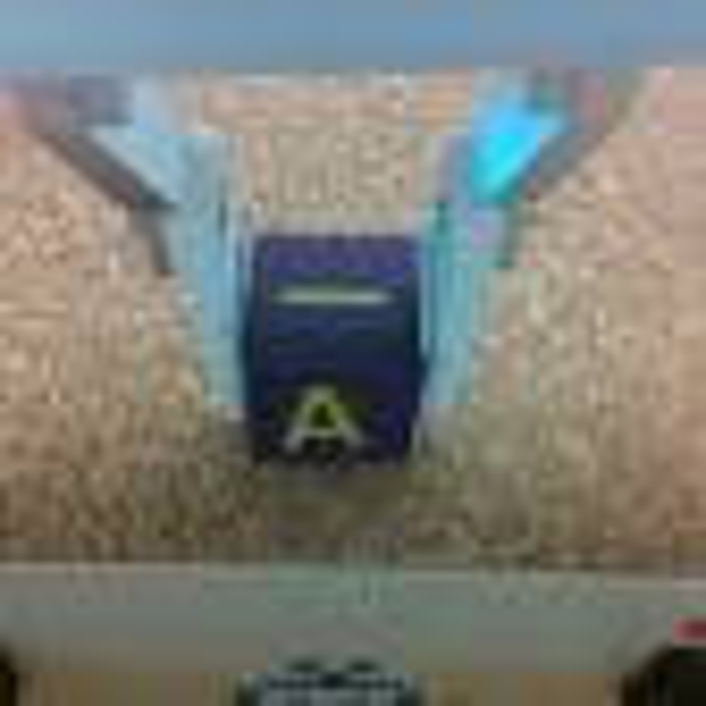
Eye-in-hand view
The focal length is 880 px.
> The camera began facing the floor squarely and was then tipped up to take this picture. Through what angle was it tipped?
38 deg
